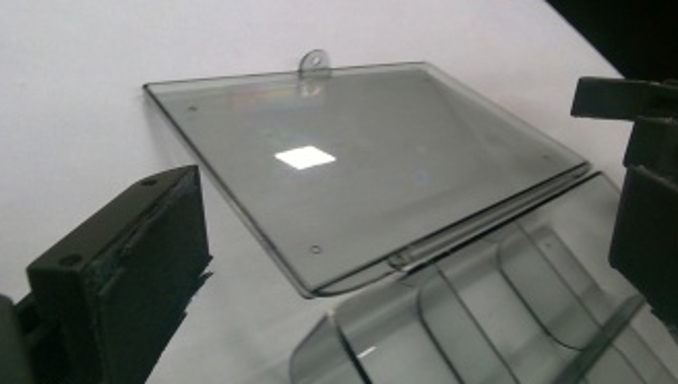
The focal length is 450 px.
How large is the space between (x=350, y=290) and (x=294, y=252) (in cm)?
2.2

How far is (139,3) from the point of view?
0.23m

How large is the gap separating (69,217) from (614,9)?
3.440ft

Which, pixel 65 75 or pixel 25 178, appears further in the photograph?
pixel 65 75

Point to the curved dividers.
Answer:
(503, 343)

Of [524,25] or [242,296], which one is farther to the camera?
[524,25]

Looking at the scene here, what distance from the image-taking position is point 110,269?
0.223 feet

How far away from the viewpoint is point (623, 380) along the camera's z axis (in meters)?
0.20

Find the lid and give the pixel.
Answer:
(368,166)

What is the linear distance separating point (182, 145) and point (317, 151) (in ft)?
0.20

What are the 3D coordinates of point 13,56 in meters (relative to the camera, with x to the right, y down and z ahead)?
(-0.127, -0.053, 0.179)

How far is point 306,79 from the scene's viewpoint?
24.5 cm

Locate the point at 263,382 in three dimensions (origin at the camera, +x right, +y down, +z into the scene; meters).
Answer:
(-0.024, 0.061, 0.145)

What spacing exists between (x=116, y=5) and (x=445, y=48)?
223 millimetres

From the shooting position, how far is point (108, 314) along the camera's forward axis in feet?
0.22

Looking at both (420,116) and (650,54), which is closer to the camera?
(420,116)

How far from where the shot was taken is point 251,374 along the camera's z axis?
0.478 ft

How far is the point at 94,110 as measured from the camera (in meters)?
0.18

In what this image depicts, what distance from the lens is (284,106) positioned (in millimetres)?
225
